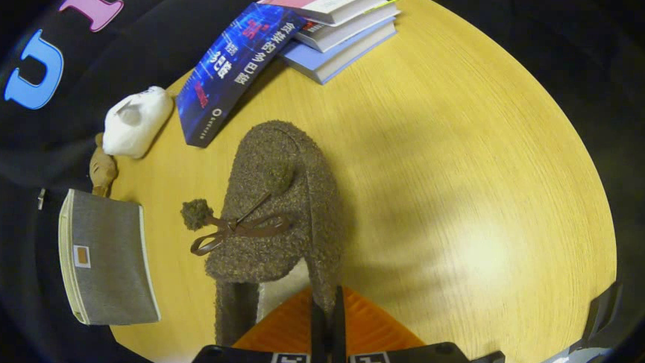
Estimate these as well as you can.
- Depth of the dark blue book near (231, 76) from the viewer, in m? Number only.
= 0.297
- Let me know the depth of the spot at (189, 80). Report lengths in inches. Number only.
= 15.2
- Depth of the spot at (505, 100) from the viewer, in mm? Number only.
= 207
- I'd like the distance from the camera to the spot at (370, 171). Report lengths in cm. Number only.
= 24.7
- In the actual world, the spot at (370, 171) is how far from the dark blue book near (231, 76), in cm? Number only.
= 24.3
